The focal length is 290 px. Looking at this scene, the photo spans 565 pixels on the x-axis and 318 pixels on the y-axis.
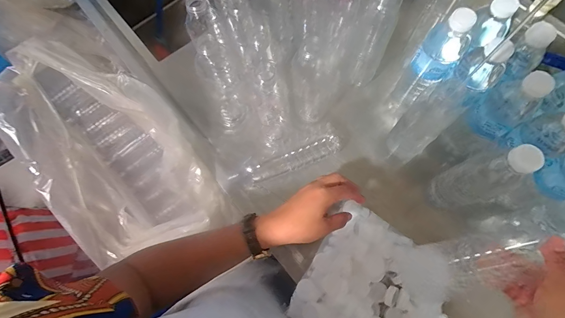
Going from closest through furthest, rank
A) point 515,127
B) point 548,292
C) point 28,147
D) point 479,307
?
point 548,292 → point 515,127 → point 479,307 → point 28,147

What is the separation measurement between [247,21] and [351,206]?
35.0 cm

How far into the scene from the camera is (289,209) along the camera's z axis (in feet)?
1.26

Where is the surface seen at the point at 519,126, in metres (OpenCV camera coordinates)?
(0.332, -0.046, 0.408)

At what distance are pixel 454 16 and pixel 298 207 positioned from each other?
12.96 inches

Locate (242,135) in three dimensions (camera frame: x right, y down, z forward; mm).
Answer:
(-83, -49, 607)

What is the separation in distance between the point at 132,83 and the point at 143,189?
0.41 metres

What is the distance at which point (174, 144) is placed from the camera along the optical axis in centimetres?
50.3

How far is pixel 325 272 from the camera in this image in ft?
1.47

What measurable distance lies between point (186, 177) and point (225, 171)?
71 millimetres

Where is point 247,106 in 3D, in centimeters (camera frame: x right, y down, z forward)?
(-7.1, -10.6, 59.5)

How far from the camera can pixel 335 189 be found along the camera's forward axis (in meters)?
0.39

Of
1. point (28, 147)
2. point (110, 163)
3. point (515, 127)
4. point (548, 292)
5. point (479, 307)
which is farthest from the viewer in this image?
point (110, 163)

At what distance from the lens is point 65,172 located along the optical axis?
0.69m

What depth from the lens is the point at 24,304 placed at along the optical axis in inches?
8.90

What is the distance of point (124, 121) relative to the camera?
0.93m

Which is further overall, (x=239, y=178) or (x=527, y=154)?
(x=239, y=178)

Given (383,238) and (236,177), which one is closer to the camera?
(383,238)

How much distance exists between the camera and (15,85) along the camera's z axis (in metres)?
0.65

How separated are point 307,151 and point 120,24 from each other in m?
0.49

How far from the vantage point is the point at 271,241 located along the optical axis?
367mm

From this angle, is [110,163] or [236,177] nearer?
[236,177]

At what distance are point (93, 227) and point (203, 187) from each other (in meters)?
0.42
